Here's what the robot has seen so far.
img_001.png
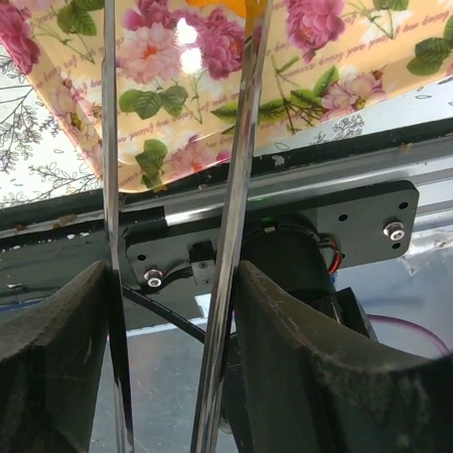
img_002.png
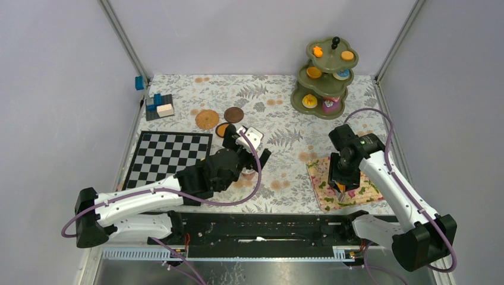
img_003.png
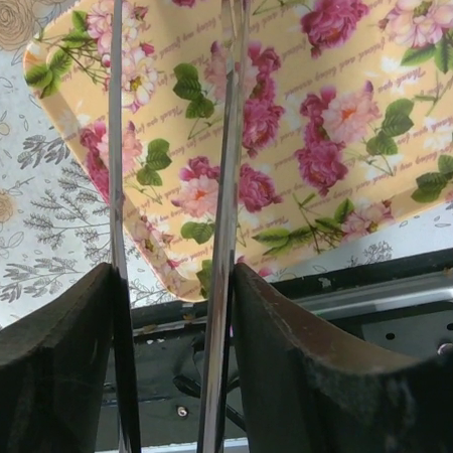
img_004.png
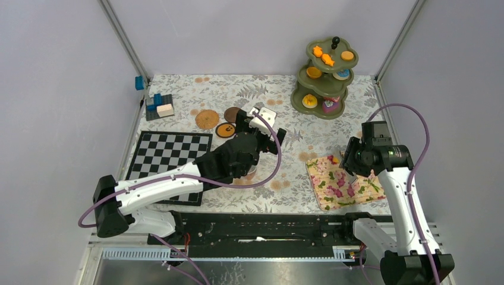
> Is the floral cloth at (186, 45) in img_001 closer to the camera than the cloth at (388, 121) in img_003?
yes
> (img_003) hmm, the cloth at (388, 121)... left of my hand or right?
right
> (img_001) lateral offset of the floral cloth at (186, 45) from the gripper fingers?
0.7 centimeters right
